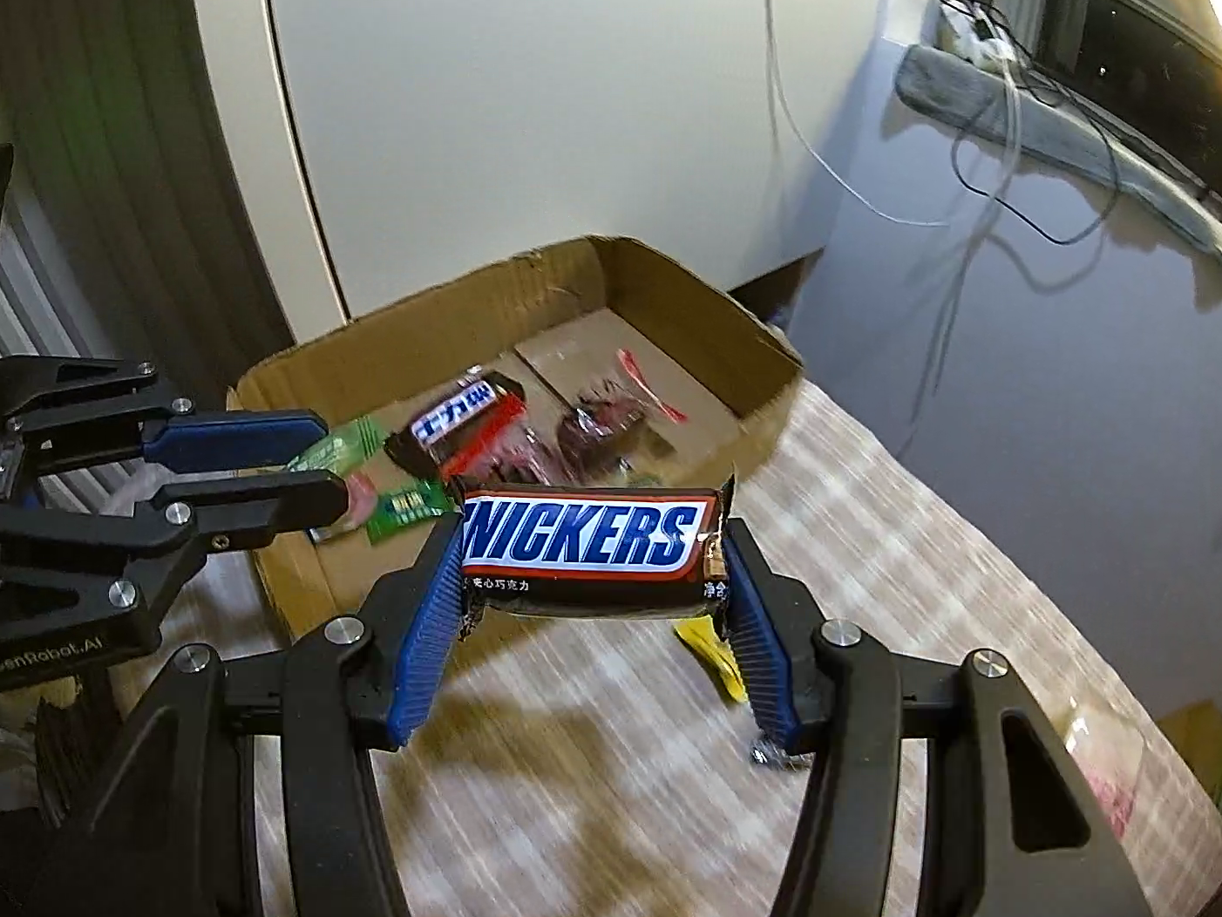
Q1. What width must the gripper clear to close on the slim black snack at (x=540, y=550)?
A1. 2.6 centimeters wide.

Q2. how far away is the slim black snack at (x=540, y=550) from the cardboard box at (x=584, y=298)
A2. That's roughly 27.2 centimeters.

